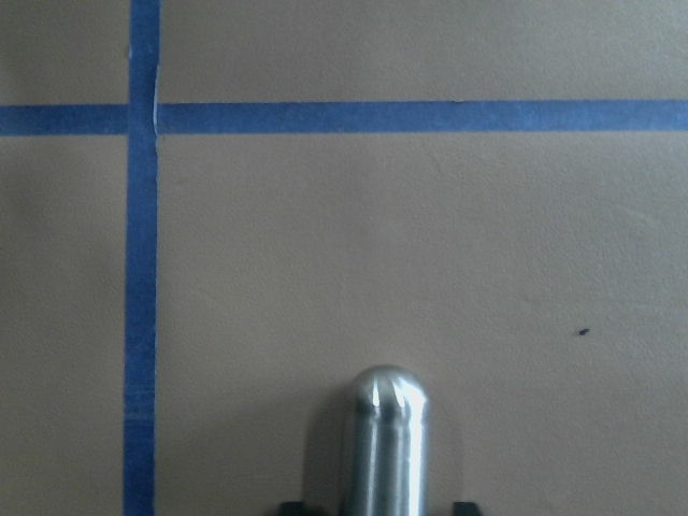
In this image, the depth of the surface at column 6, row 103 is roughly 0.158 m.
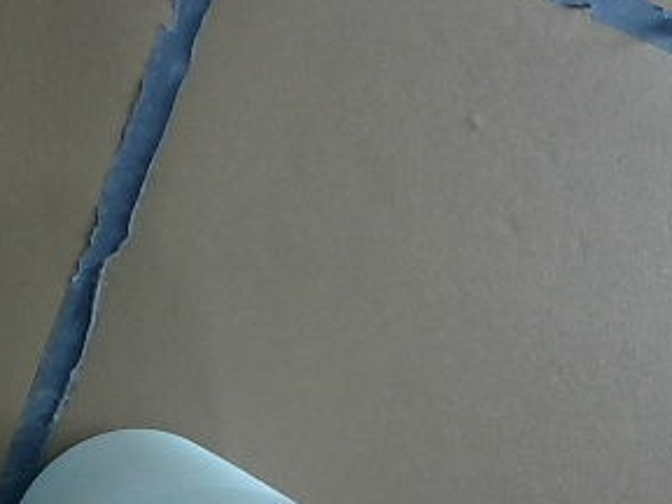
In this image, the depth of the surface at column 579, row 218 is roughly 0.292 m.
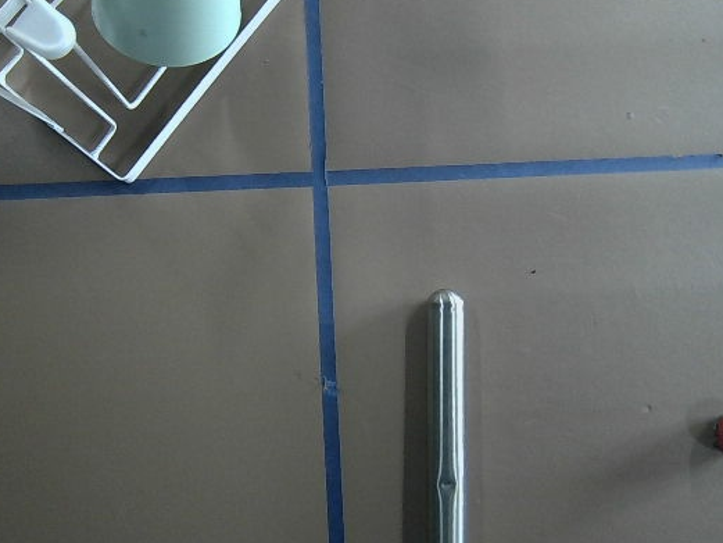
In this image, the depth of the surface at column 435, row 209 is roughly 0.420 m.
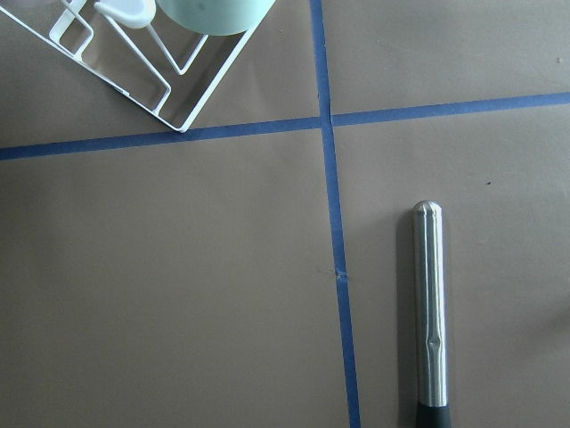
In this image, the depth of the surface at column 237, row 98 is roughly 0.350 m.
